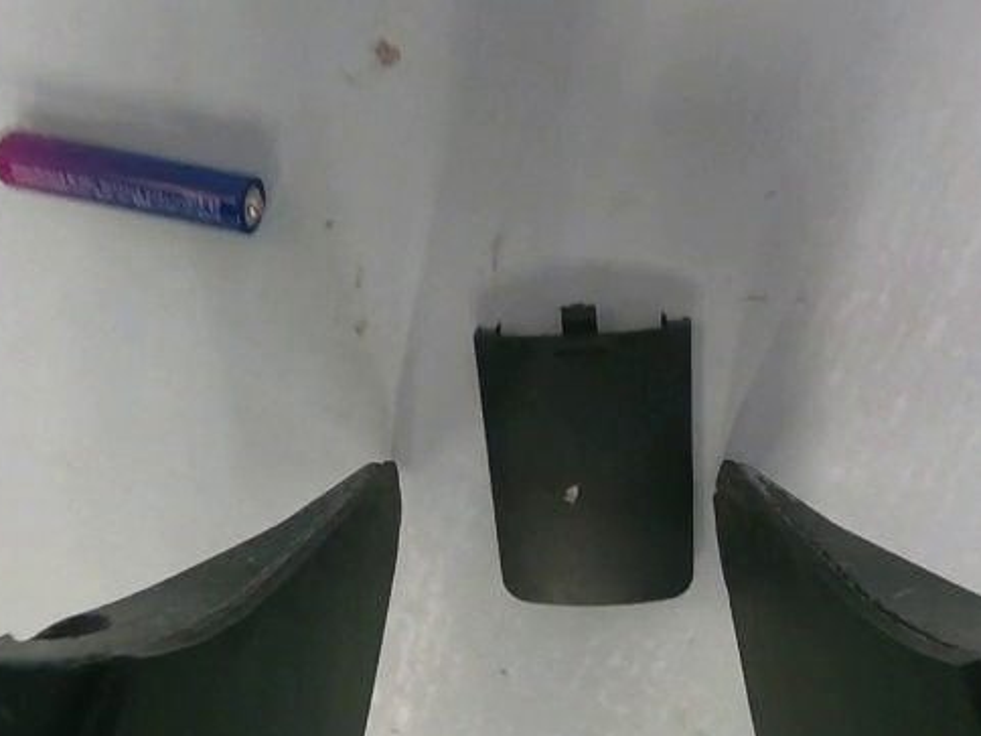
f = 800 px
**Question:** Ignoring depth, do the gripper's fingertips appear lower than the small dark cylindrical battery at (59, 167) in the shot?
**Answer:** Yes.

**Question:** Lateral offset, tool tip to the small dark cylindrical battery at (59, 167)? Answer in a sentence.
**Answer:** Measured sideways from the fingers, the position of the small dark cylindrical battery is 8.3 centimeters left.

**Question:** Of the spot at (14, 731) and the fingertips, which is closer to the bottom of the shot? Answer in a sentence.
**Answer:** The spot at (14, 731) is nearer the bottom of the shot than the fingertips.

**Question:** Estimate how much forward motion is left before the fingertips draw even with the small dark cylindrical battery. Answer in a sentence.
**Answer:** The approach-axis offset between the TCP and the small dark cylindrical battery is 3.0 centimeters.

